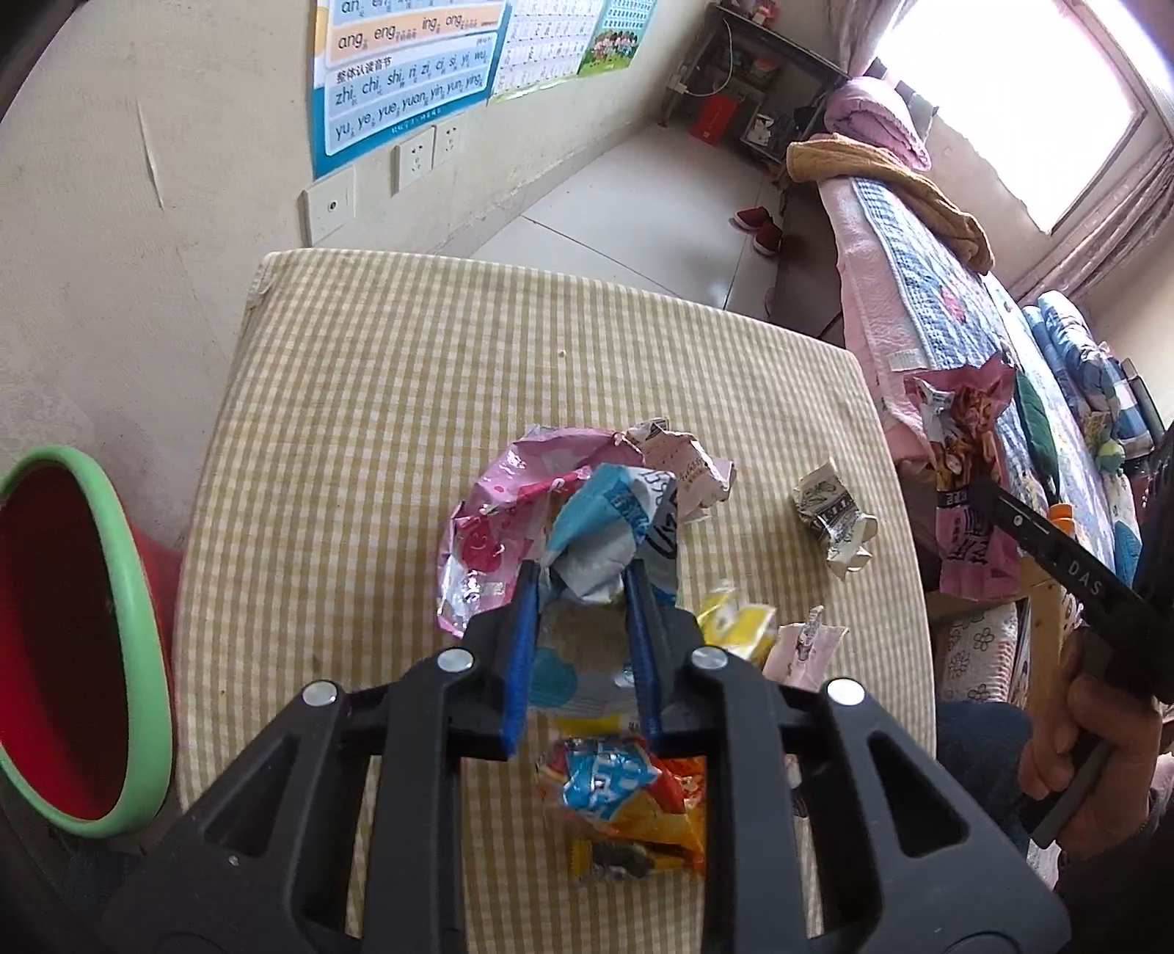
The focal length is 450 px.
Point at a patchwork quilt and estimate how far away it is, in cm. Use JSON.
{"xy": [947, 294], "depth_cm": 58.8}
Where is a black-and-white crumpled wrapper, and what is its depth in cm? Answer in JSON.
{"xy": [833, 518], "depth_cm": 28.0}
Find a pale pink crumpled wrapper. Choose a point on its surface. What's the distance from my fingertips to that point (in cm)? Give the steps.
Where the fingertips would meet: at (583, 578), depth: about 13.1 cm
Pale pink crumpled wrapper: at (690, 459), depth: about 24.7 cm
Ahead = object depth - fingertip depth = 24.7 - 13.1 = 11.6 cm
Right of the fingertips: about 6.0 cm
Down from the fingertips: about -3.5 cm
Straight-line distance = sqrt(ahead^2 + right^2 + down^2) = sqrt(11.6^2 + 6.0^2 + (-3.5)^2) = 13.5 cm
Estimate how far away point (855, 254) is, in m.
0.668
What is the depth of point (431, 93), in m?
0.463
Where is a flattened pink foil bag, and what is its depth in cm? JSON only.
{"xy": [489, 544], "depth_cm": 19.2}
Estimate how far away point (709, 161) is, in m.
1.641
